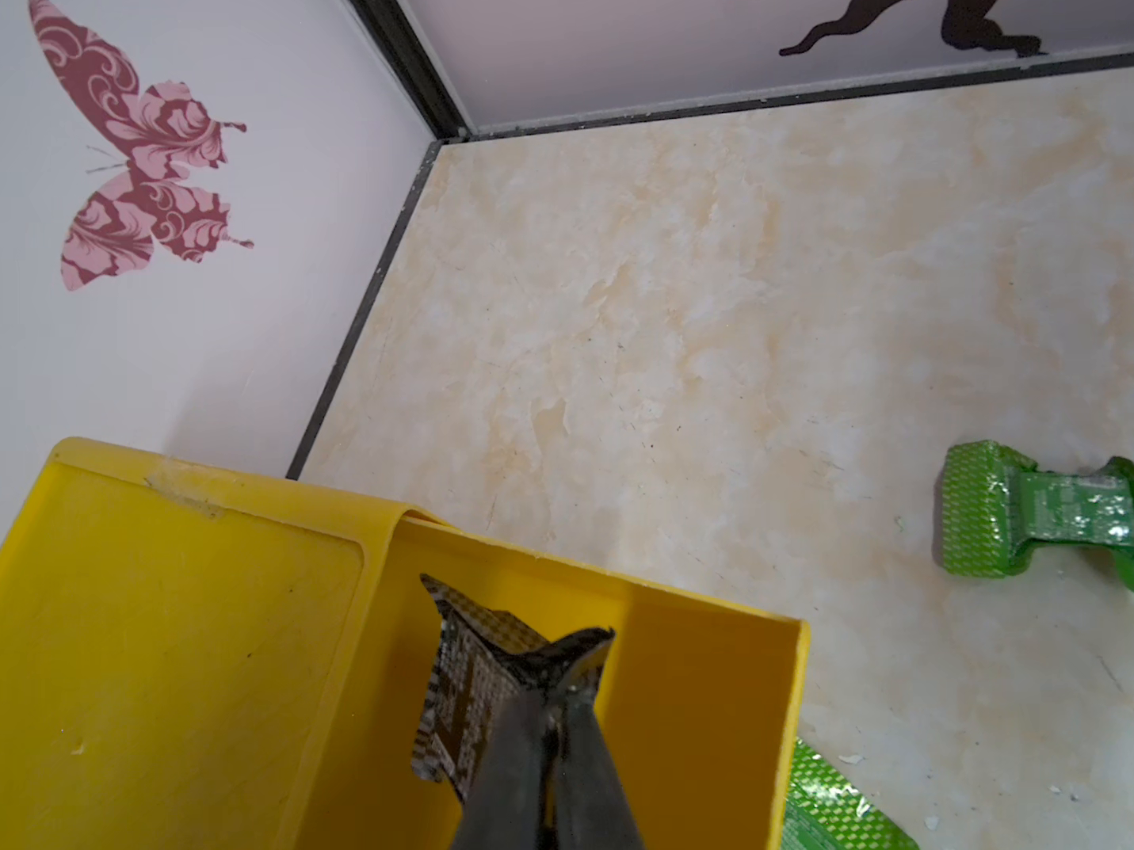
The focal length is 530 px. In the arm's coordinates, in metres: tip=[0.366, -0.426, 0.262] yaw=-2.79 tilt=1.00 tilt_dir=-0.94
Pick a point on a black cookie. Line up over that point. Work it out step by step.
Black cookie: pixel (463, 691)
Where the gripper would land: (714, 719)
Gap right in the picture ≈ -0.013 m
Gap up in the picture ≈ 0.005 m
Picture right, in the arm's axes = (cos(yaw), sin(yaw)) = (cos(-2.79), sin(-2.79)) = (-0.939, -0.344)
Picture up, in the arm's axes = (-sin(yaw), cos(yaw)) = (0.344, -0.939)
Move = gap right × picture right + gap up × picture up = -0.013 × (-0.939, -0.344) + 0.005 × (0.344, -0.939) = (0.014, 0.000) m
New position = tip + move = (0.366, -0.426) + (0.014, 0.000) = (0.380, -0.426) m
Length of the move = √(0.014² + 0.000²) = 0.014 m
Lined up before moving (within 0.02 m)? 0.014 < 0.02, so yes
